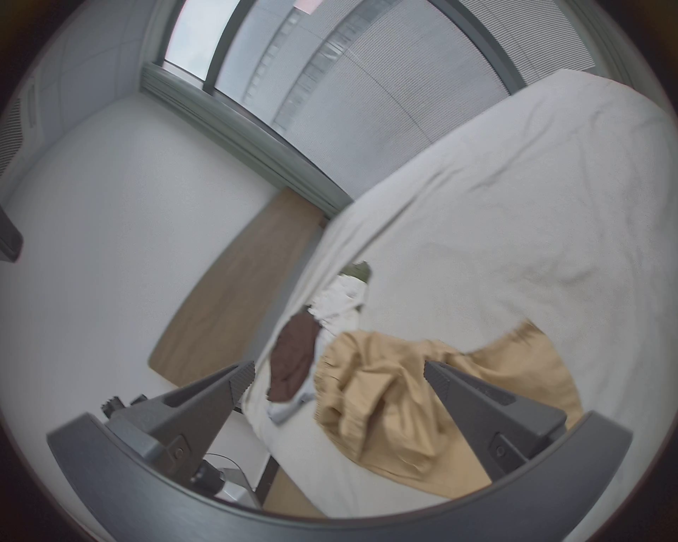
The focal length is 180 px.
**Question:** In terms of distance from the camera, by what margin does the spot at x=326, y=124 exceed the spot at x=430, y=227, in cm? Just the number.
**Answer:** 58.4

